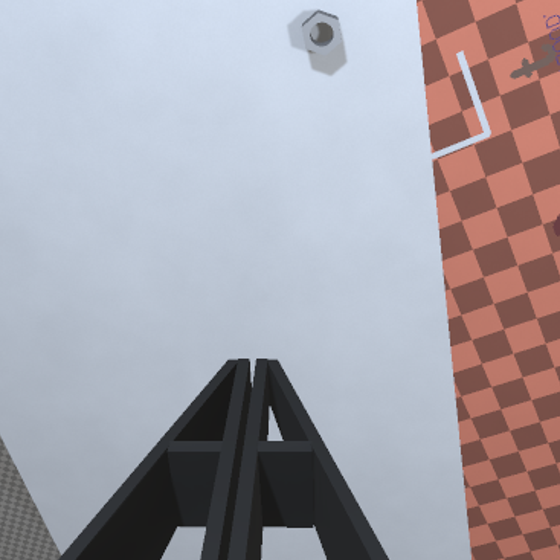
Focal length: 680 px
Which is further into the scene, the spot at (81, 292) or the nut at (316, 45)?
spot at (81, 292)
What's the camera's distance to the spot at (473, 403)? Report lengths in cm. Number only.
32.3
Give me the depth of the spot at (464, 312). Report lengths in cm. Number only.
29.7
What depth would a depth sensor at the camera report for the spot at (119, 92)? Report lengths in cm. Number only.
25.3
what depth is the spot at (307, 337) at
Report lengths in cm. Number only.
30.8
Depth of the spot at (377, 443) from the viewer? Report lengths in cm. Number only.
33.9
Compute the depth of the spot at (331, 86) in camera coordinates. Report lengths in cm. Number only.
24.8
